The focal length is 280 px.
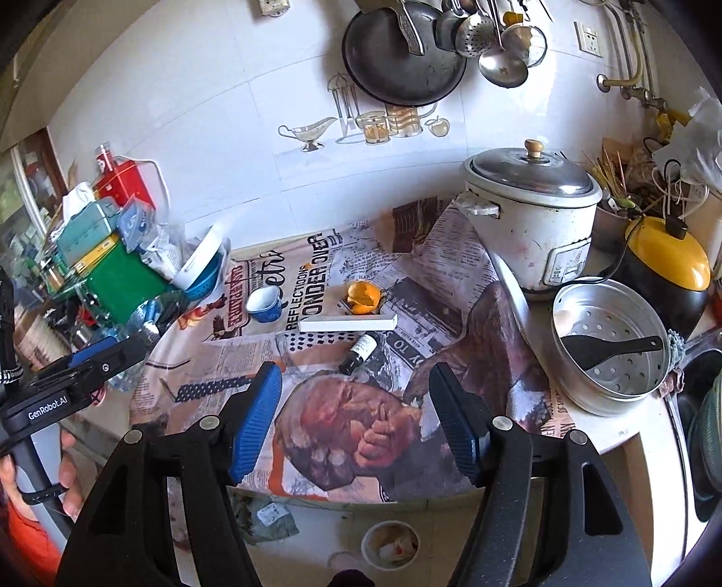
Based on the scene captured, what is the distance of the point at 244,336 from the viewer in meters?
0.52

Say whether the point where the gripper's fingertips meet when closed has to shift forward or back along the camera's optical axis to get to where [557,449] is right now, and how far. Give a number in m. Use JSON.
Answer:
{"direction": "back", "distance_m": 0.070}

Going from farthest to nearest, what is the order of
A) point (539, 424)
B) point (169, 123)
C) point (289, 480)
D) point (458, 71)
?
1. point (169, 123)
2. point (458, 71)
3. point (289, 480)
4. point (539, 424)

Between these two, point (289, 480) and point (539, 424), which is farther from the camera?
point (289, 480)

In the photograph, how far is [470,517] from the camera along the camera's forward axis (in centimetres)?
66.3

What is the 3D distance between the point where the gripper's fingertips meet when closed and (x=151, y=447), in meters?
0.09

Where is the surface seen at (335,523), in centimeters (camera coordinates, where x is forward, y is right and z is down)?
(78.8, -6.5, 84.0)

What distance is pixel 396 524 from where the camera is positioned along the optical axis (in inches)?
25.24

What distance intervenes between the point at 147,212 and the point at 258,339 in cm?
45.2

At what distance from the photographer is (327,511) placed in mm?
830

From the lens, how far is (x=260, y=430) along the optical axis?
0.09 m

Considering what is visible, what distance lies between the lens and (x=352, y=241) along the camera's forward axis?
0.68 m

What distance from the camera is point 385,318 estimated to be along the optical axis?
425mm

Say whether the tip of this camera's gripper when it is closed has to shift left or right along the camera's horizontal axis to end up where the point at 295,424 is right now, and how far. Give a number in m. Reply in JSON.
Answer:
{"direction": "left", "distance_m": 0.082}

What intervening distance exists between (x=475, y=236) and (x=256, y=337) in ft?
1.43

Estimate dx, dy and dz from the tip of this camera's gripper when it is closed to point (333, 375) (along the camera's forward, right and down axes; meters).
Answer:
(0.283, -0.030, 0.080)

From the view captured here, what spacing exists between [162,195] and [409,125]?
67.8cm

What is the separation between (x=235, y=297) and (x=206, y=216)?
0.843ft

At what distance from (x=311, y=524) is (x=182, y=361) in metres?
0.81

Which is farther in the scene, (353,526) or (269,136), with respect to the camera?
(353,526)

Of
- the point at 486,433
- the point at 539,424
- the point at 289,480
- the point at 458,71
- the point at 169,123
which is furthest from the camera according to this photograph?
the point at 169,123

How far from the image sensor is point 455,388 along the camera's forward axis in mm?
90

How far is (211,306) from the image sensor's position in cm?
63.1

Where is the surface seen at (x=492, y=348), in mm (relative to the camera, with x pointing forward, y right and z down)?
(340, 190, 68)

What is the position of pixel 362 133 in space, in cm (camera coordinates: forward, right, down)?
(52.3, 2.1, -35.3)

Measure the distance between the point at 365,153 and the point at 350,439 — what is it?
0.55m

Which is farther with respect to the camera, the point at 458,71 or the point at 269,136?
the point at 269,136
